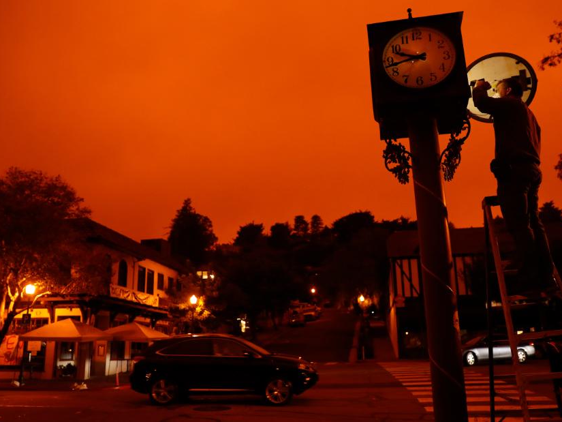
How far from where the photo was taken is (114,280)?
27307 mm

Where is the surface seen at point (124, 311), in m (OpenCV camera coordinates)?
(-8.93, 5.75, 28.07)

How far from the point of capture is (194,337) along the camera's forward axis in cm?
1348

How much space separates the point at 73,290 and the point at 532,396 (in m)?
19.2

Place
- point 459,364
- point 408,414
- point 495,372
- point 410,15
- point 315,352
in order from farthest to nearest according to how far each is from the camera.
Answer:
point 315,352
point 495,372
point 408,414
point 410,15
point 459,364

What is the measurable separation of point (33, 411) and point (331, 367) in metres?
16.7

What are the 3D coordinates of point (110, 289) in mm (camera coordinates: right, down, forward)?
(-9072, 4159, 26136)

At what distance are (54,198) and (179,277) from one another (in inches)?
582

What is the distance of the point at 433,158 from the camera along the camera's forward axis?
4.53 metres

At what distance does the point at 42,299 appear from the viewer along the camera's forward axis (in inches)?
974

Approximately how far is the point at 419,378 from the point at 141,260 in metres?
19.0

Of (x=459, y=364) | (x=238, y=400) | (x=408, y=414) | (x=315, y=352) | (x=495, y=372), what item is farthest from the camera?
(x=315, y=352)

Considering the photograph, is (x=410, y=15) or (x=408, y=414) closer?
(x=410, y=15)

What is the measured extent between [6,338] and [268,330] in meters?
32.7

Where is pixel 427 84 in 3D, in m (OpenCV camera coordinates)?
(1.39, -1.19, 4.66)

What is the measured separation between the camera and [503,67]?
502 centimetres

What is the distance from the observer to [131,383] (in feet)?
42.7

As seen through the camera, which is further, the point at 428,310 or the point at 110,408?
the point at 110,408

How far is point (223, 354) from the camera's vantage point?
513 inches

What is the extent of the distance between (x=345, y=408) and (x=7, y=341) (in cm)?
2058

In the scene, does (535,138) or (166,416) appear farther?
(166,416)

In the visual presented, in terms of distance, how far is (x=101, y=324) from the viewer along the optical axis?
88.4 feet

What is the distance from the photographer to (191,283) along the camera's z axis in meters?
34.4
